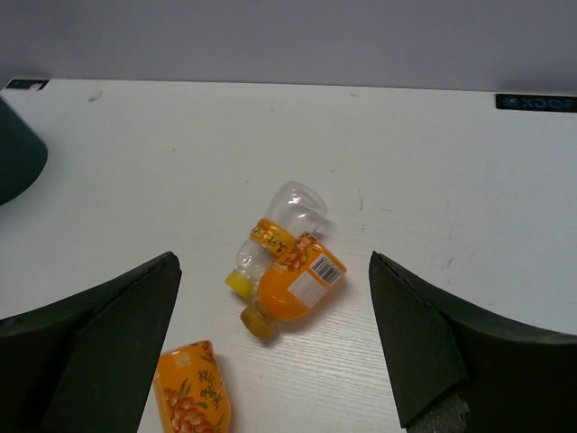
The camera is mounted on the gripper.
Operator: What is the distance between the yellow cap seen at <259, 322> and the orange bottle seen at <307, 271>, measured point to point? No need to be exact. Reply in plain English.
Robot: I'd say 3 inches.
Operator: Along whichever side is longest, how long is the orange bottle seen at <307, 271>? No need to be exact. Reply in plain English.
Robot: 5 inches or so.
Operator: Teleop here, how wide is the yellow cap seen at <259, 322> so I can set the jaws? No need to be exact. Reply in plain English.
Robot: Probably around 1 inch.
Operator: check: width of the orange bottle seen at <307, 271> < 3 inches?
Robot: Yes
